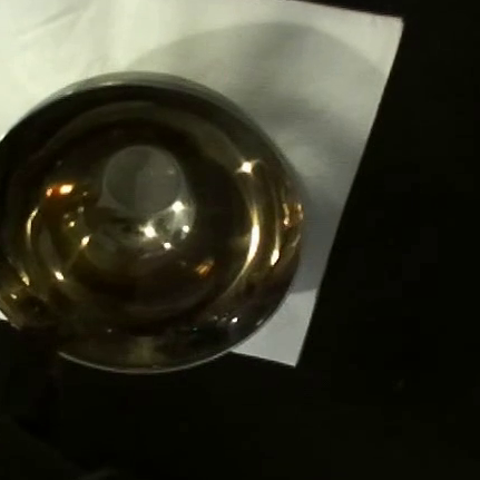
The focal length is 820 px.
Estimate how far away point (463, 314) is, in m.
0.37
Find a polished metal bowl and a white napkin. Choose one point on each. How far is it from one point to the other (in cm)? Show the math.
Polished metal bowl: pixel (134, 206), depth ≈ 33.3 cm
White napkin: pixel (65, 22), depth ≈ 31.3 cm
Difference in the image plane ≈ 7.4 cm
Depth difference = 33.3 − 31.3 = 2.0 cm
Straight-line distance = √(difference in the image plane² + depth difference²) = √(7.4² + 2.0²) = 7.7 cm
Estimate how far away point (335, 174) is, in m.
0.34
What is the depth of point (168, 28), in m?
0.31
